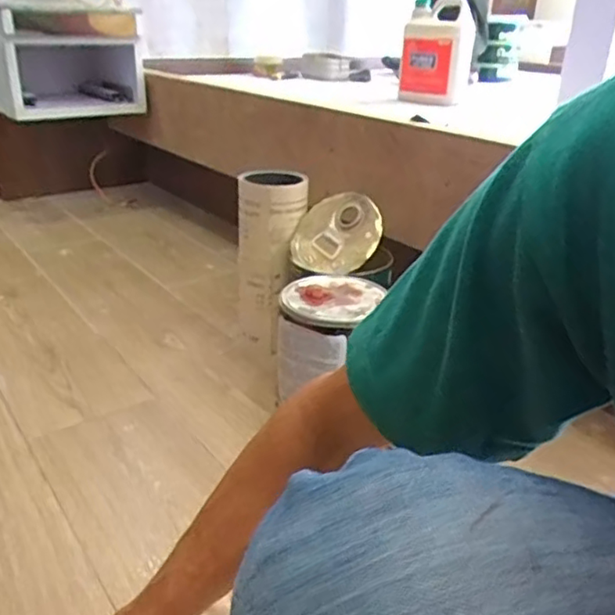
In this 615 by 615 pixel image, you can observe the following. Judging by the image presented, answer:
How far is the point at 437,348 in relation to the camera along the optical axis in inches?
12.46

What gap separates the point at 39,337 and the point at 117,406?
11.54 inches

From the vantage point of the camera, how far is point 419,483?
0.187m

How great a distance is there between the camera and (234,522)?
44.1 centimetres

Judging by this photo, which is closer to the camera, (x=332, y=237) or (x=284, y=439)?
(x=284, y=439)

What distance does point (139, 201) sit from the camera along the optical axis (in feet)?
6.590

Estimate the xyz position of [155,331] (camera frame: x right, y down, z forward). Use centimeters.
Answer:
(-30.2, 4.7, 120.3)

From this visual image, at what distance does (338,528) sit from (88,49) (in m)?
2.003

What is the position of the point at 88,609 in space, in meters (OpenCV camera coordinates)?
(-0.226, 0.310, 0.618)

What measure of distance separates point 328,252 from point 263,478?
592mm

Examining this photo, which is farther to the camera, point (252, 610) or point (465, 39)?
point (465, 39)

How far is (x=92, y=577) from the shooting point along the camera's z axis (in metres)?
0.656

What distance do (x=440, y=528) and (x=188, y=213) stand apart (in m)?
1.741

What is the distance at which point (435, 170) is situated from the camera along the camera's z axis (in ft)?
3.404

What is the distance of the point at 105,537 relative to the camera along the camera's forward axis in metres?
0.712

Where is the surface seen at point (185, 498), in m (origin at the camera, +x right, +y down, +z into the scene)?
(-0.156, 0.243, 0.771)

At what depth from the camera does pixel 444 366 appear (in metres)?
0.315

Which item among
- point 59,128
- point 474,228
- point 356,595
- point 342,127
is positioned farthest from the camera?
point 59,128

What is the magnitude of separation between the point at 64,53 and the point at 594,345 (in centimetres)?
195.2

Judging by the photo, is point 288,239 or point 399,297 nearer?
point 399,297

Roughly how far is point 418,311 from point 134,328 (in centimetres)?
96.4

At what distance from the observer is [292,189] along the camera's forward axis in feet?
3.323

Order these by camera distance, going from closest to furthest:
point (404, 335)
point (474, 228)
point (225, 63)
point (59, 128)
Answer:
point (474, 228), point (404, 335), point (59, 128), point (225, 63)
